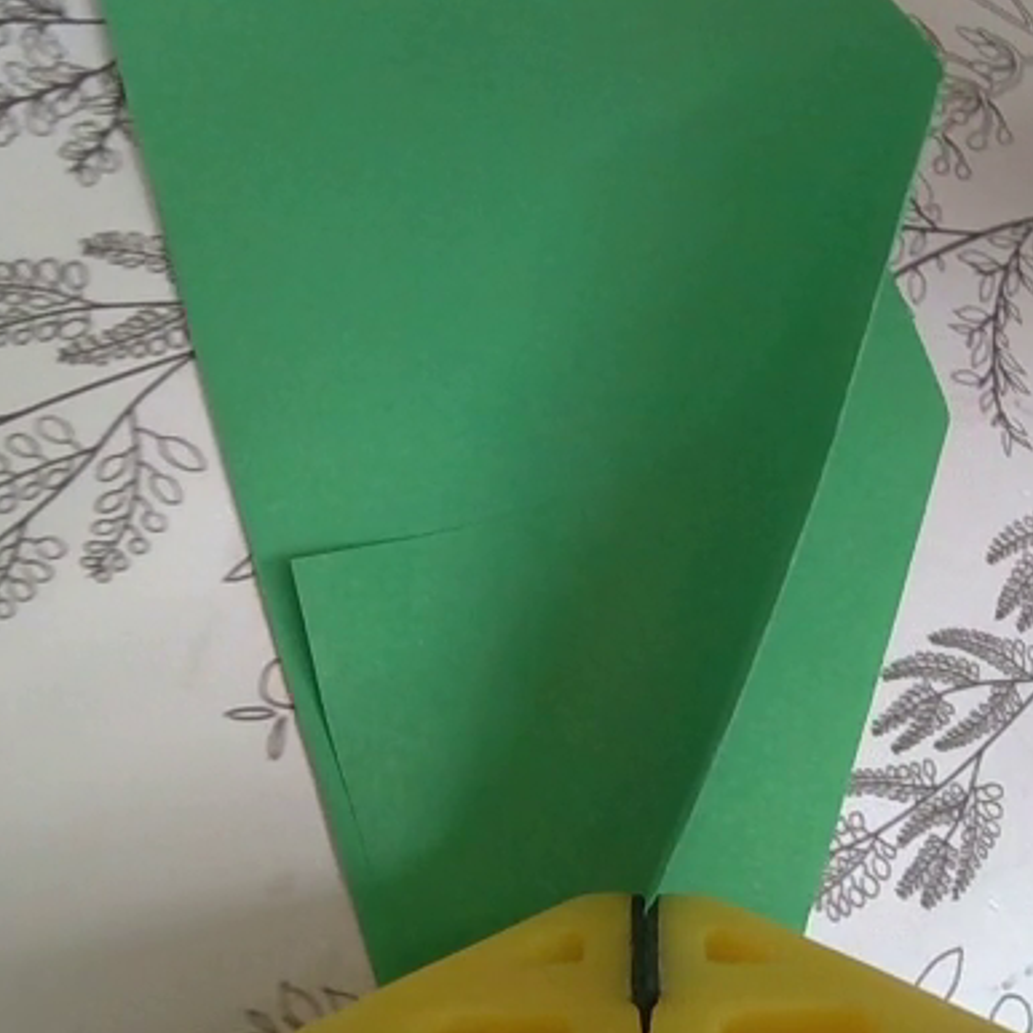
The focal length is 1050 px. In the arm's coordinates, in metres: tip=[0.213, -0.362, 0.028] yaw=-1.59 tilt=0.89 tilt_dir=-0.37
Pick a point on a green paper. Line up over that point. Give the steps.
Green paper: at (528, 204)
Going straight down, the gripper lands at: (592, 950)
Offset right in the image: about -0.010 m
Offset up in the image: about 0.088 m
Image right, in the arm's axes = (cos(yaw), sin(yaw)) = (cos(-1.59), sin(-1.59)) = (-0.019, -1.000)
Image up, in the arm's axes = (-sin(yaw), cos(yaw)) = (1.000, -0.019)
Move = offset right * image right + offset up * image up = -0.010 * (-0.019, -1.000) + 0.088 * (1.000, -0.019) = (0.088, 0.008) m
New position = tip + move = (0.213, -0.362) + (0.088, 0.008) = (0.301, -0.354) m
Distance to move = sqrt(0.088^2 + 0.008^2) = 0.088 m
Lined up to begin with (within 0.02 m)? 0.088 >= 0.02, so no
